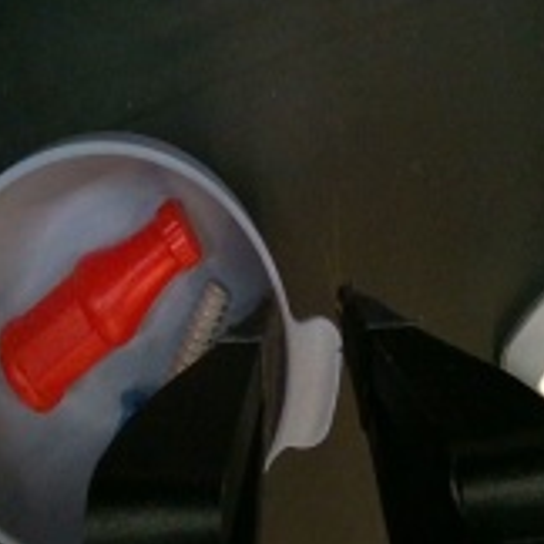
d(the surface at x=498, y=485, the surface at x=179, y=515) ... 4.3 cm
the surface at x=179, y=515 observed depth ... 7.2 cm
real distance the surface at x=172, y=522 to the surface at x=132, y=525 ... 0.5 cm
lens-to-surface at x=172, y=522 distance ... 7.2 cm
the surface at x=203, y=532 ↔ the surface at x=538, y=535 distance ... 4.6 cm
